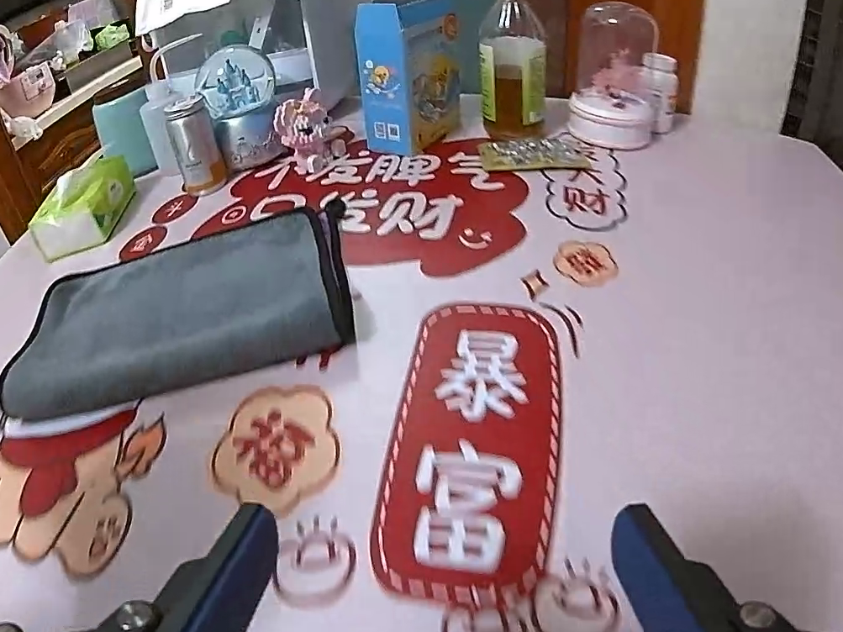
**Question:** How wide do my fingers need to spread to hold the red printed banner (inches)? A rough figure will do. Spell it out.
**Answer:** four inches

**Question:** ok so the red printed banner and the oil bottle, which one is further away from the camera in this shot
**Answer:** the oil bottle

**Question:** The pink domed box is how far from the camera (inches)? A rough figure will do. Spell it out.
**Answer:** twenty inches

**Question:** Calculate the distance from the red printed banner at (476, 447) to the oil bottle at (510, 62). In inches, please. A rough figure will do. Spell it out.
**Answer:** seventeen inches

